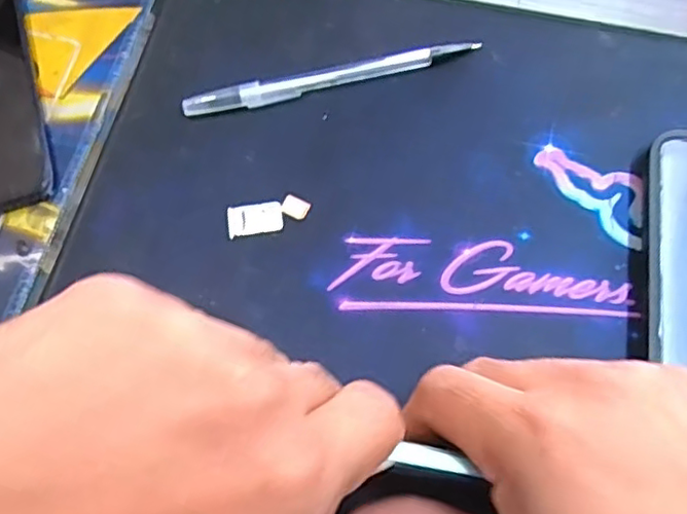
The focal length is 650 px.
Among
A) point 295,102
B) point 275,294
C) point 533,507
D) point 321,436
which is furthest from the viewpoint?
point 295,102

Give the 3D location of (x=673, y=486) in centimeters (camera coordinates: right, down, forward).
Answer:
(8.6, 6.0, 16.8)

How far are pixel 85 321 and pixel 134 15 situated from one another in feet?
0.879

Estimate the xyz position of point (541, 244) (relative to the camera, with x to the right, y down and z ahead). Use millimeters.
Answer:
(93, -6, 302)

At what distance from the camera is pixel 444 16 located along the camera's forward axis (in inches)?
13.55

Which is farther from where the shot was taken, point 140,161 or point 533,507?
point 140,161

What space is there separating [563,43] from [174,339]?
0.921 ft

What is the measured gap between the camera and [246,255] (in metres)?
0.305

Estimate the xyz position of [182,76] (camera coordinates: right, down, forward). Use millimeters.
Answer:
(-84, -94, 335)

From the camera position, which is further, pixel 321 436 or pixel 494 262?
pixel 494 262

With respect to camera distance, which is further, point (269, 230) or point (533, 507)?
point (269, 230)

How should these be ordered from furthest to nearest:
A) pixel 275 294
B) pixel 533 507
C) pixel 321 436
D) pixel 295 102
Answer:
1. pixel 295 102
2. pixel 275 294
3. pixel 533 507
4. pixel 321 436

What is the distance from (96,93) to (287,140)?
4.16 inches

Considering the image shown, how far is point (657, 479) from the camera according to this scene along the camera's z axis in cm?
16.8

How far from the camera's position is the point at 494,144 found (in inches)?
12.57

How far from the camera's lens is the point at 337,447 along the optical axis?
14.1cm

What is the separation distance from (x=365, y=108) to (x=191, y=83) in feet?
0.297

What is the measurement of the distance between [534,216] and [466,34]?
0.105 meters

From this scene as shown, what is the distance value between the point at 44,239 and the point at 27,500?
224mm

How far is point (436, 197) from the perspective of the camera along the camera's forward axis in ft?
1.025

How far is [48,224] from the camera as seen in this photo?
1.033ft

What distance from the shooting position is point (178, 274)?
0.302m

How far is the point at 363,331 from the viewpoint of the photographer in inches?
11.49
